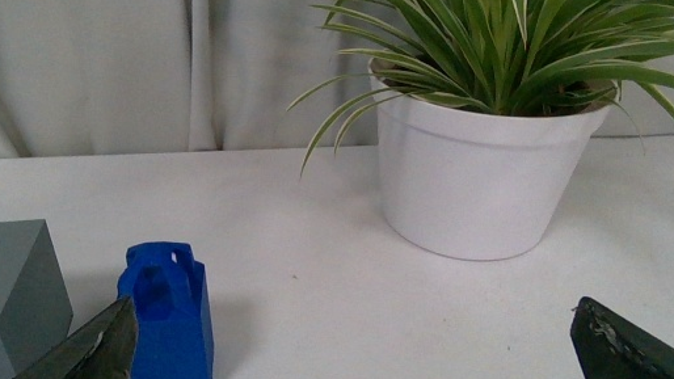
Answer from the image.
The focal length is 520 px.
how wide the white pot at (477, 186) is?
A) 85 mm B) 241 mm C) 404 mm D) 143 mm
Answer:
D
